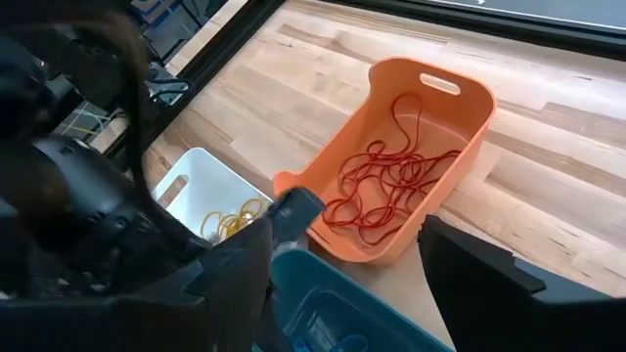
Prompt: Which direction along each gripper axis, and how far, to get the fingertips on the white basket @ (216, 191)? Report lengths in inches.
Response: 6.0 in left, 4.6 in down and 12.0 in forward.

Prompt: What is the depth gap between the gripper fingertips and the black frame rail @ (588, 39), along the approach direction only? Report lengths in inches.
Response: About 10.8 in.

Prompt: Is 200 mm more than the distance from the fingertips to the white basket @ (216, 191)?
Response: No.

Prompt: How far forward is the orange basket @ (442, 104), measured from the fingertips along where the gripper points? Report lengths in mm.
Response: About 253 mm.

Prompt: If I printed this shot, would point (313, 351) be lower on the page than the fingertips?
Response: Yes.

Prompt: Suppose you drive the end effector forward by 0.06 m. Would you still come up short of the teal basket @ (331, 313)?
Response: Yes.

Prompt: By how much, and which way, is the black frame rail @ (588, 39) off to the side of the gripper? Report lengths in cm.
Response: 27.8 cm right.

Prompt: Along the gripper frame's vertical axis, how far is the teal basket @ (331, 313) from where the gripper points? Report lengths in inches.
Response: 7.3 in down.

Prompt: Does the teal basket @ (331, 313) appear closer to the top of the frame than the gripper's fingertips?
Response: No.

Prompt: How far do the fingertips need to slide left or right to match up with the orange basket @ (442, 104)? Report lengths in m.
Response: 0.121 m right.

